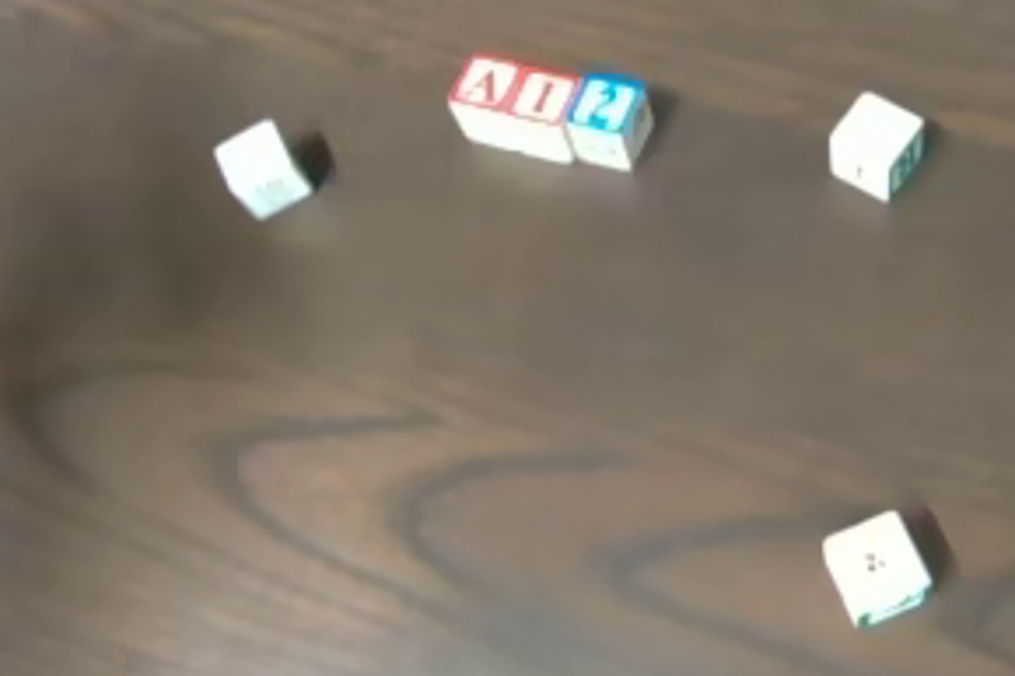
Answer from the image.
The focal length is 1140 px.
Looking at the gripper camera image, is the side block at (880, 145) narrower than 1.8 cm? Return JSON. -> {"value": false}
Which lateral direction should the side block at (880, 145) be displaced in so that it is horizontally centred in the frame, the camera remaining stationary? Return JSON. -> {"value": "left"}
